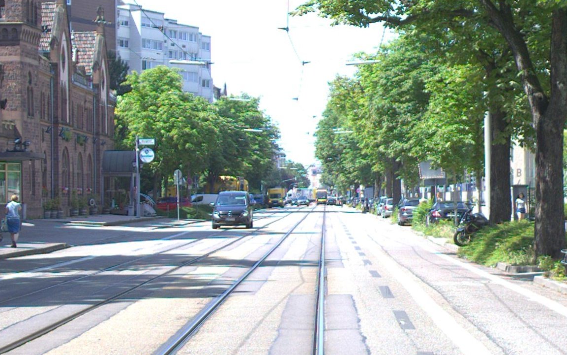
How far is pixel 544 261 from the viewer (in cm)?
3551

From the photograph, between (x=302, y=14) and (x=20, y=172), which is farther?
(x=20, y=172)

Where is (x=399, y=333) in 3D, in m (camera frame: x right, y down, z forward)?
(1.24, 1.66, 18.08)

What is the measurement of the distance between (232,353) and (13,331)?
395cm

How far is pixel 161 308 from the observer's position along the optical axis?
22.2 metres

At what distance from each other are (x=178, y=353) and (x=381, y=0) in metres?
28.9

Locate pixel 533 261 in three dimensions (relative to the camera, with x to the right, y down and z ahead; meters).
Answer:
(5.32, 1.77, 35.66)

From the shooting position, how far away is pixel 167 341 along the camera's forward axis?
17263mm

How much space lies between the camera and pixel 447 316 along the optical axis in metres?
20.8

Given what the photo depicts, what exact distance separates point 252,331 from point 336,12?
2217 centimetres

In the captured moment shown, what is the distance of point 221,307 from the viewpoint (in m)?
22.6

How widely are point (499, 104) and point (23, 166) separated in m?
28.9

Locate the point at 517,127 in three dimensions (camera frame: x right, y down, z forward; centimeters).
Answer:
(658, -140, 4720)

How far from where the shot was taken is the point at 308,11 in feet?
150

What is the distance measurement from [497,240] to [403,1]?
773 centimetres

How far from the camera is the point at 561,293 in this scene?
26.6 meters

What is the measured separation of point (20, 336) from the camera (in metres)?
18.1

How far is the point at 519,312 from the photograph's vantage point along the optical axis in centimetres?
2163

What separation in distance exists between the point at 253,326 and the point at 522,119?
25575mm
